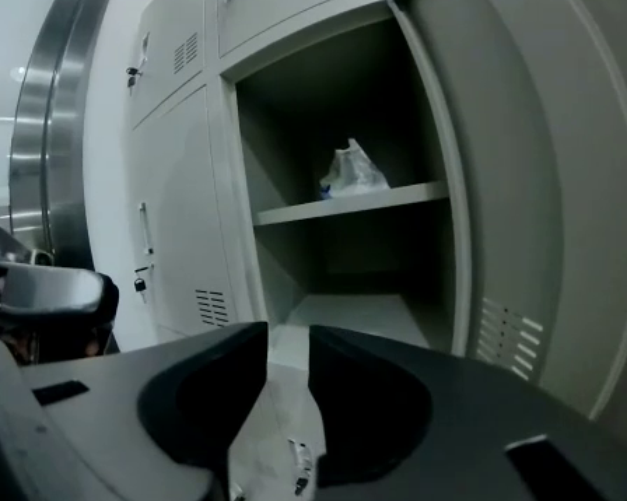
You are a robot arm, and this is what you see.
depth at the small crumpled plastic bag at (354, 168)	0.29 m
est. distance the small crumpled plastic bag at (354, 168) to the shelf at (354, 205)	0.07 m
Euclidean point (312, 301)–point (340, 272)	0.19 m
range point (144, 172) to point (333, 235)	0.51 m
viewer distance to point (312, 301)	0.49 m
measured depth of the shelf at (354, 205)	0.25 m
sensor-to-point (144, 172) distance	0.33 m
camera-to-point (300, 301) distance	0.49 m
